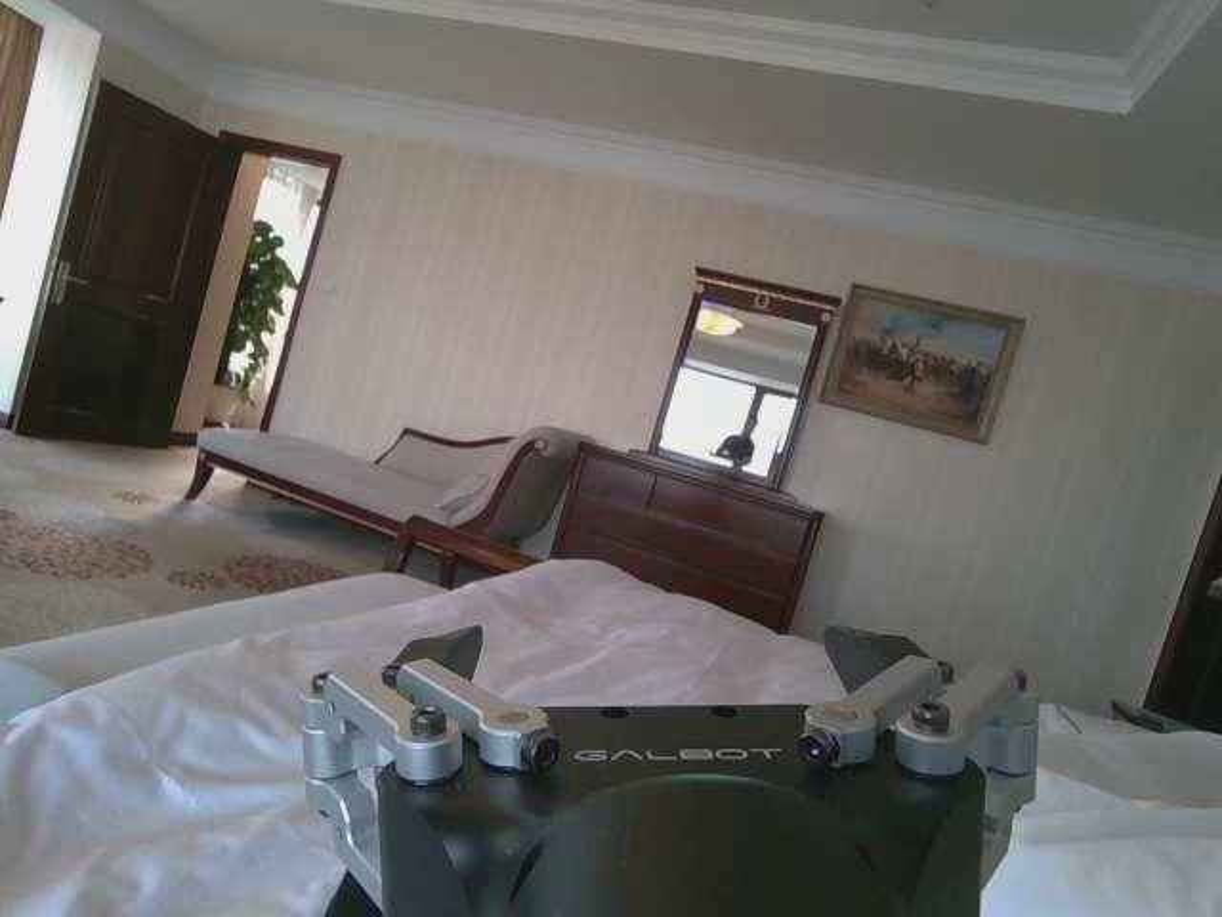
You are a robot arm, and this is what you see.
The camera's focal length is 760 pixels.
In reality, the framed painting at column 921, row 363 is 2.6 feet wide.
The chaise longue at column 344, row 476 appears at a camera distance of 12.0 feet.
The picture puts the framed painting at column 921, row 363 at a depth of 11.6 feet.
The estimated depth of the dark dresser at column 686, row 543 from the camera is 11.0 feet.
